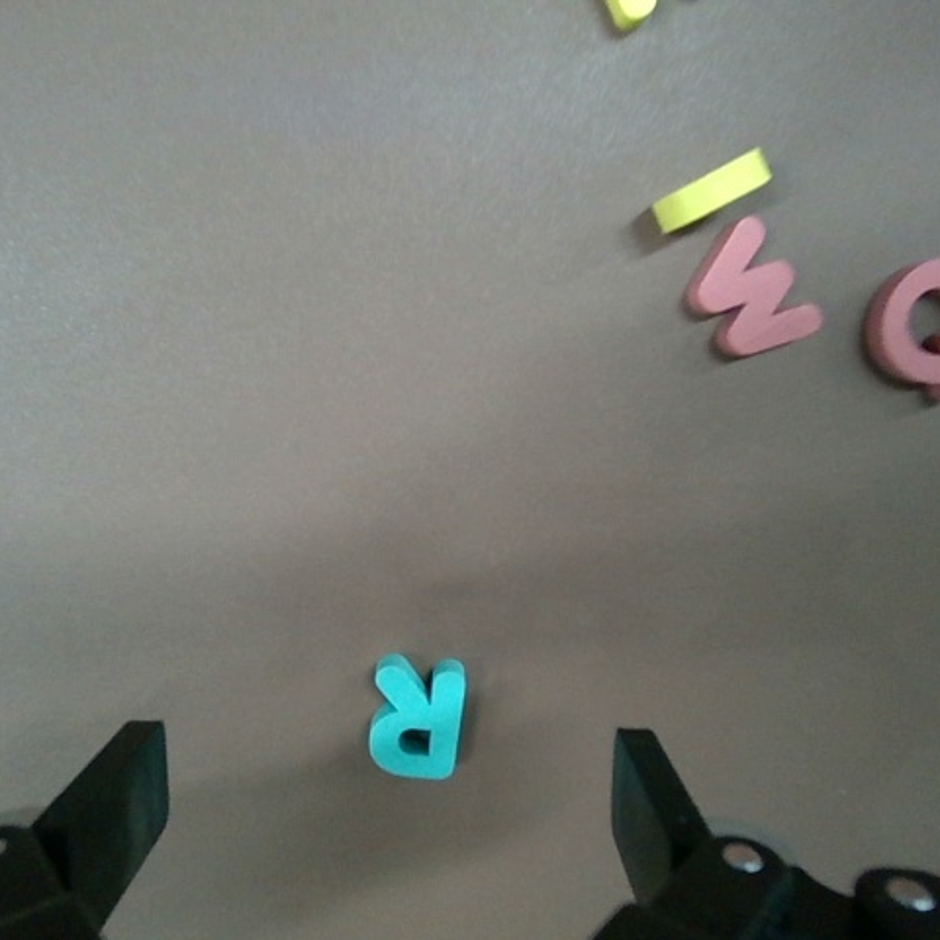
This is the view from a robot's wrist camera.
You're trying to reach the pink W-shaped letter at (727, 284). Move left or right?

right

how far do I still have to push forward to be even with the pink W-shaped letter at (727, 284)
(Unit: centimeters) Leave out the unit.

4.1

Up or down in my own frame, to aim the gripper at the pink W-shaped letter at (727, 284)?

up

